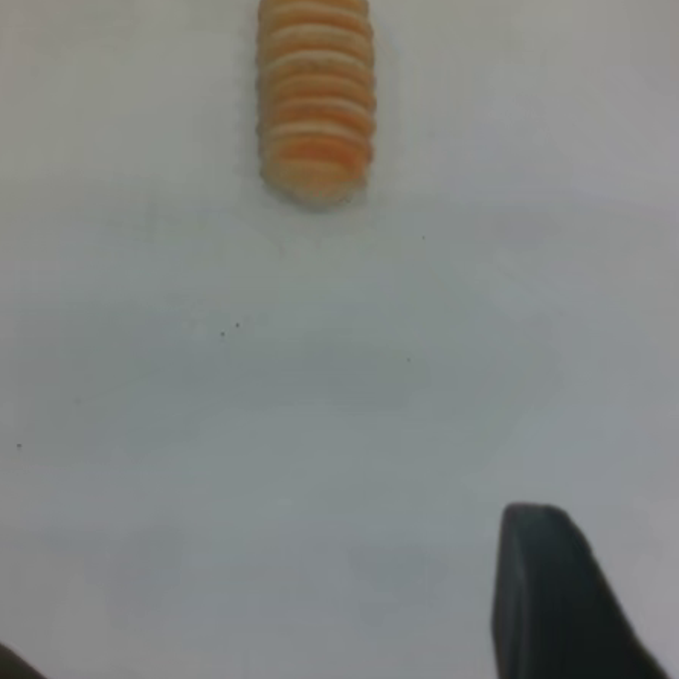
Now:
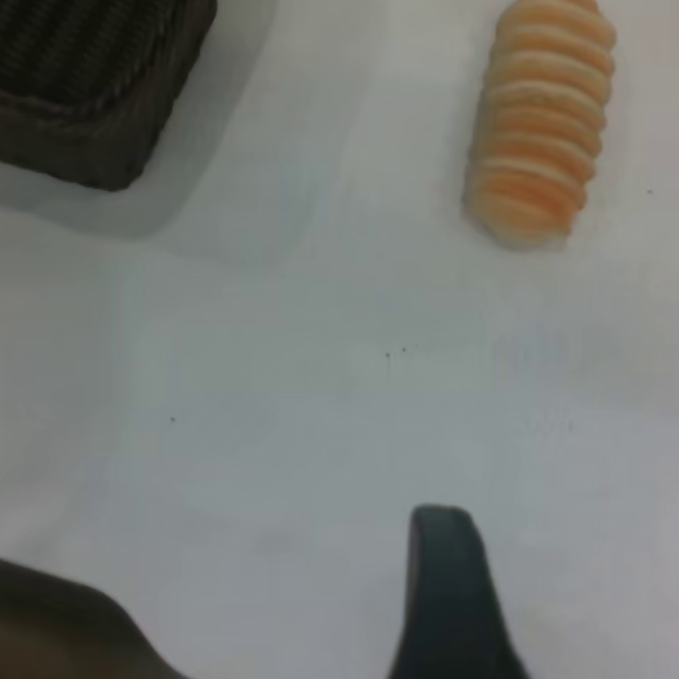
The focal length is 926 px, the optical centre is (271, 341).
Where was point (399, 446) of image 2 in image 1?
[251, 416]
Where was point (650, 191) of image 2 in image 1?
[431, 135]
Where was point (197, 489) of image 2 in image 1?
[58, 506]
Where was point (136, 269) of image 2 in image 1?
out of view
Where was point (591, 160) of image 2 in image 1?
[369, 114]
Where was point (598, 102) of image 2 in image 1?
[364, 62]
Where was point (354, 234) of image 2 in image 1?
[167, 228]
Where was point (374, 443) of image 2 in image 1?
[227, 419]
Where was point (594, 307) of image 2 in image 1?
[404, 248]
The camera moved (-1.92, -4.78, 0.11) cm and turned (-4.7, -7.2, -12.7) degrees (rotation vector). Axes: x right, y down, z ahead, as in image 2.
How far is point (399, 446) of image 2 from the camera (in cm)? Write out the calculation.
Match in image 1: (251, 416)
Lens distortion: small
With the camera's turn undone = (251, 416) rotated by (4.7, 7.2, 12.7) degrees = (359, 347)
Shift in y = 347 - 446 = -99 px
Pixels from centre = 347 - 341 = 6 px
Depth = (focal length * move down - pixels from centre * move ahead) / shift = (926 * (-4.78) - 6 * 0.11) / (-99) = (-4426.28 - 0.66) / (-99) = -4426.94 / (-99) = 44.7 cm
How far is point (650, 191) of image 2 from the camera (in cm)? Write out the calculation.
Match in image 1: (431, 135)
Lens distortion: small
With the camera's turn undone = (431, 135) rotated by (4.7, 7.2, 12.7) degrees = (611, 102)
Shift in y = 102 - 191 = -89 px
Pixels from centre = 102 - 341 = -239 px
Depth = (focal length * move down - pixels from centre * move ahead) / shift = (926 * (-4.78) - (-239) * 0.11) / (-89) = (-4426.28 - (-26.29)) / (-89) = -4399.99 / (-89) = 49.4 cm
